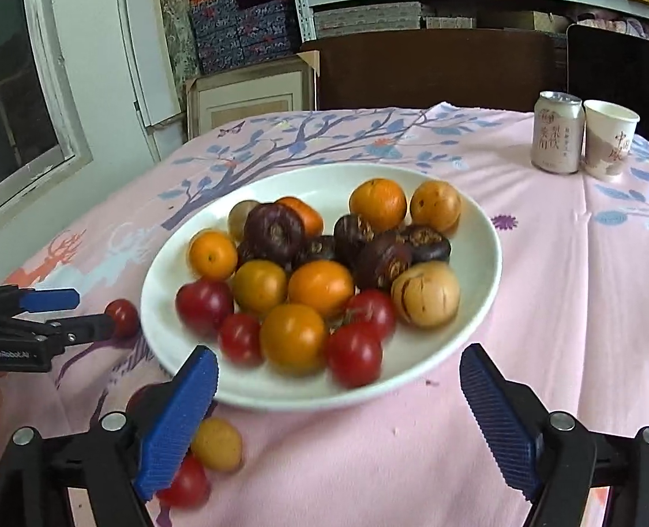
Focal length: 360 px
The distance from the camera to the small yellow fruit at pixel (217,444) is 0.152m.
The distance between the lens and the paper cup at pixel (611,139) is 0.279m.
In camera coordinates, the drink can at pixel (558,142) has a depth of 0.323m.
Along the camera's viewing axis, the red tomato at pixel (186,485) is 0.134m out.
